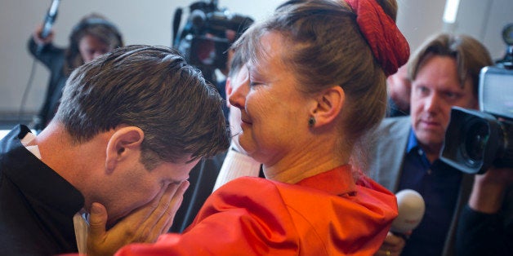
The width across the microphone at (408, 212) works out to 0.05 m.
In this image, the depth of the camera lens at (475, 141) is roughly 1.66 m.
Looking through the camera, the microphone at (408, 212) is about 1.49 m away.
